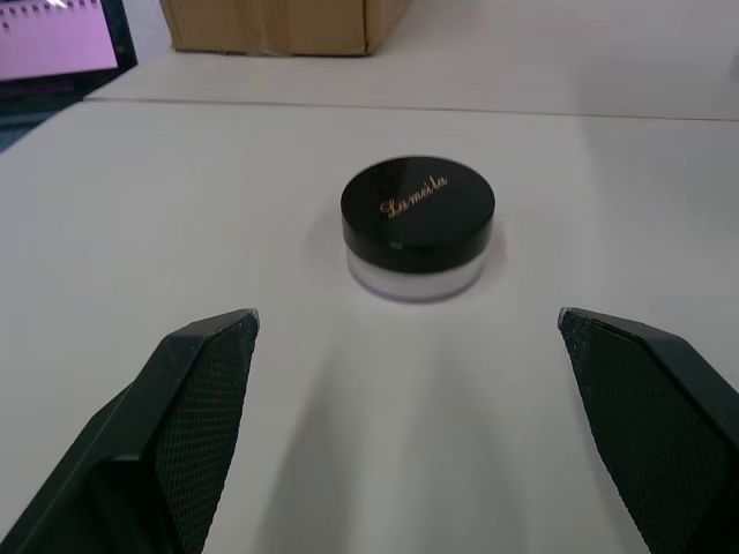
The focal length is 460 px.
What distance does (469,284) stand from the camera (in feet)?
0.535

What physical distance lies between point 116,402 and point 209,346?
15 millimetres

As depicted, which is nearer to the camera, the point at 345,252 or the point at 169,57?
the point at 345,252

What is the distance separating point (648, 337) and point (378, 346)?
8.3cm

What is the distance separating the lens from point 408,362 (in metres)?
0.138

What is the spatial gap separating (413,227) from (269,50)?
0.268 meters

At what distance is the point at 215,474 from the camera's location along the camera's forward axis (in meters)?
0.073

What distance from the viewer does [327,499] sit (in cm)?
10.9

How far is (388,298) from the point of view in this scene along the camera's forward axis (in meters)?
0.159

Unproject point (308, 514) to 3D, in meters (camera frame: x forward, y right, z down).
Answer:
(0.107, -0.014, 0.057)

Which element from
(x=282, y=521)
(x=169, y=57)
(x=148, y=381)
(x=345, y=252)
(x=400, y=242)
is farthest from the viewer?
(x=169, y=57)

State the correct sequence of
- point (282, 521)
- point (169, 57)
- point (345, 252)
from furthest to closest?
1. point (169, 57)
2. point (345, 252)
3. point (282, 521)

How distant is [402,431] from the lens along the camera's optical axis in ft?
0.397

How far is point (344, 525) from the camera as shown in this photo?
0.343 feet

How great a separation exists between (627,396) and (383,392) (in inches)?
2.71

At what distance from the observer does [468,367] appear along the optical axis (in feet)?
0.443

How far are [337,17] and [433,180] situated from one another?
21.7cm

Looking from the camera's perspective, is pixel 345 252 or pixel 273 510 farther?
pixel 345 252

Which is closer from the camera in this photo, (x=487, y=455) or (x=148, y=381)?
(x=148, y=381)

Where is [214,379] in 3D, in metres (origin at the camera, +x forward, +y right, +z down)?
(0.074, -0.025, 0.017)

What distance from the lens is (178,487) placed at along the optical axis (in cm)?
6.1

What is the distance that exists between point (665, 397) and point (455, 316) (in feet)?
0.286

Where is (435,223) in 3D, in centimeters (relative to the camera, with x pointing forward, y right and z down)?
(14.8, 2.2, -1.6)
